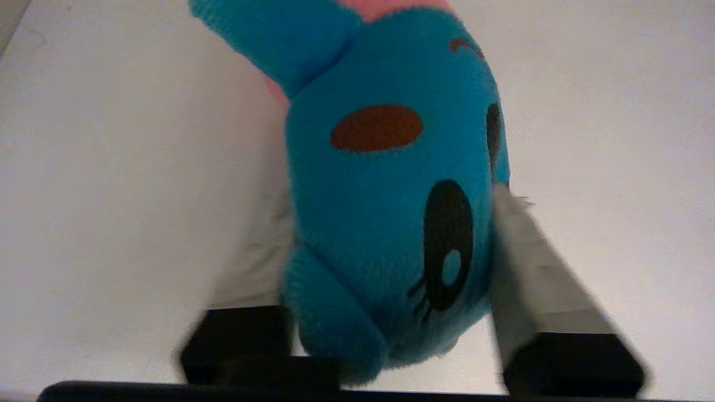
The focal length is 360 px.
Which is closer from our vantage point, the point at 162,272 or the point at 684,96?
the point at 162,272

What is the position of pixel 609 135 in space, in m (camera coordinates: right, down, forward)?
(0.149, -0.043, 0.214)

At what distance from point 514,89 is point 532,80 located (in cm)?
1.4

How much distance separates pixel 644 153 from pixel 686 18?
119mm

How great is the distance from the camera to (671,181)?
22.2cm

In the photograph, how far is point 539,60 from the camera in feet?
0.687

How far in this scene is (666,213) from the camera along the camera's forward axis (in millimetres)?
217

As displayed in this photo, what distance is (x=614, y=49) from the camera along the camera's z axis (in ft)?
0.747

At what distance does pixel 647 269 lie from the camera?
20.6 cm

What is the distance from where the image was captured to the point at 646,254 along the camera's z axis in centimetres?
20.8

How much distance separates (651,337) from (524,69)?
0.167 meters

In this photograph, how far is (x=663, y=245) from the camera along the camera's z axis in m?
0.212

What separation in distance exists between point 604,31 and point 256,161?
23.1 cm

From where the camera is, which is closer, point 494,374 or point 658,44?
point 494,374

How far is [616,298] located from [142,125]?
0.870 ft

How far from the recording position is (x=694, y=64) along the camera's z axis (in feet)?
0.807

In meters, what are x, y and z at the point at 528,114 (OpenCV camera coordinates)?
(0.094, -0.051, 0.200)

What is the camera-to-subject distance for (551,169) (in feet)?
0.651

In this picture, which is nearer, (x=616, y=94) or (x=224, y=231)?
(x=224, y=231)

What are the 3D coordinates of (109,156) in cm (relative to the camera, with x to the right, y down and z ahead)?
(-12.2, -2.5, 17.5)

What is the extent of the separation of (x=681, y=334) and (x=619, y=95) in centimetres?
14.6
